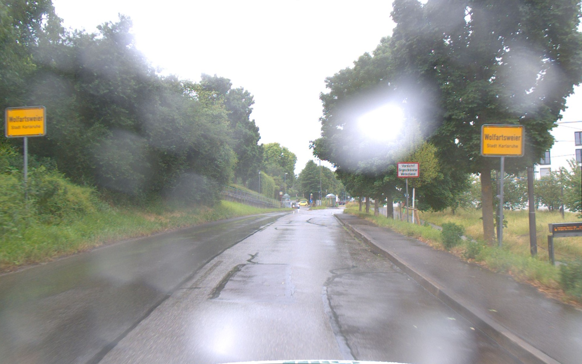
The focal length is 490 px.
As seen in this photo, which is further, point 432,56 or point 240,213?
point 240,213

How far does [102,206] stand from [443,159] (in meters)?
10.2

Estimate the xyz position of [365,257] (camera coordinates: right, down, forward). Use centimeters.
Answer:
(149, 162, 1055)

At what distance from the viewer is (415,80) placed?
13602 millimetres

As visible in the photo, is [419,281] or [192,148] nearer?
[419,281]

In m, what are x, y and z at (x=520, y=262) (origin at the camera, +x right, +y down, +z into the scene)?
(3.80, 1.35, 8.27)

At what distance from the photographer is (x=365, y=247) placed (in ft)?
42.6

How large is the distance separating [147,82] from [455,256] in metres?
12.9

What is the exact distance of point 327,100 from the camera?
3226cm

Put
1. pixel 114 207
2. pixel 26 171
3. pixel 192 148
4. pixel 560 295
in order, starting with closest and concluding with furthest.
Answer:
pixel 560 295 → pixel 26 171 → pixel 114 207 → pixel 192 148

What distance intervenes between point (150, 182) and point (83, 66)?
17.7 ft

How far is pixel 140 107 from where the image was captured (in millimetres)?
17769

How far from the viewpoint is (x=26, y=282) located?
29.5 feet

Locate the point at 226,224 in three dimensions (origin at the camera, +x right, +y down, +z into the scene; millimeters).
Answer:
(-4284, 2679, 30459)

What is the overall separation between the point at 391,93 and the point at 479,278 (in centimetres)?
2346

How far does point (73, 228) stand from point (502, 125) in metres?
9.95

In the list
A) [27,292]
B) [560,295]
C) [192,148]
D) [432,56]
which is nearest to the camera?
[560,295]

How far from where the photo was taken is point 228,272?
847cm

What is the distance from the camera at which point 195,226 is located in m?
21.8

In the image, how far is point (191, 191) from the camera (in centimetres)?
2517

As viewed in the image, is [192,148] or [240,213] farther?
[240,213]

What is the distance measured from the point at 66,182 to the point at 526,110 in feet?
41.6

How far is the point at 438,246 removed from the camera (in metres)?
11.9
